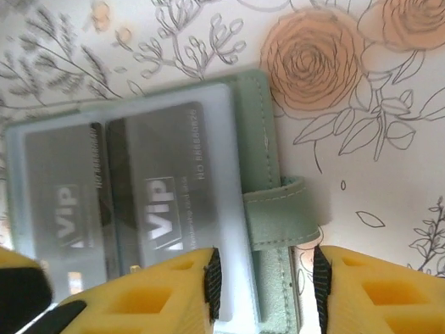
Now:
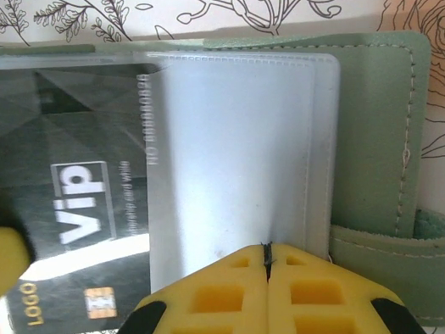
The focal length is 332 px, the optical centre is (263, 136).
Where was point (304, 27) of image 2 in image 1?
[218, 71]
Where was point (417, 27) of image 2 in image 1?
[280, 63]
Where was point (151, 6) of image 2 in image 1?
[125, 69]
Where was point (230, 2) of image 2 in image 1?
[174, 61]
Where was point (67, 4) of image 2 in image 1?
[71, 74]
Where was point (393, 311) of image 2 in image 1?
on the gripper
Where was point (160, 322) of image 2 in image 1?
on the gripper
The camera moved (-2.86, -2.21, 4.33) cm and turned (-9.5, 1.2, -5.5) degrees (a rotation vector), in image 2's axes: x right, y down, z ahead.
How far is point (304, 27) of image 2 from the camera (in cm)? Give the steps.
In image 1: (218, 71)
Lens distortion: small
Without the rotation = (218, 71) rotated by (9.5, -1.2, 5.5) degrees = (218, 6)
Disparity in x = 218 - 304 = -86 px
Pixels from centre = 218 - 263 = -45 px
Depth = (focal length * move right - pixels from centre * move ahead) / disparity = (332 * (-2.86) - (-45) * 4.33) / (-86) = (-949.52 - (-194.85)) / (-86) = -754.67 / (-86) = 8.8 cm
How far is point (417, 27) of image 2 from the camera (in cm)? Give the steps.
In image 1: (280, 63)
Lens distortion: small
Without the rotation = (280, 63) rotated by (9.5, -1.2, 5.5) degrees = (284, 5)
Disparity in x = 284 - 417 = -133 px
Pixels from centre = 284 - 263 = 21 px
Depth = (focal length * move right - pixels from centre * move ahead) / disparity = (332 * (-2.86) - 21 * 4.33) / (-133) = (-949.52 - 90.93) / (-133) = -1040.45 / (-133) = 7.8 cm
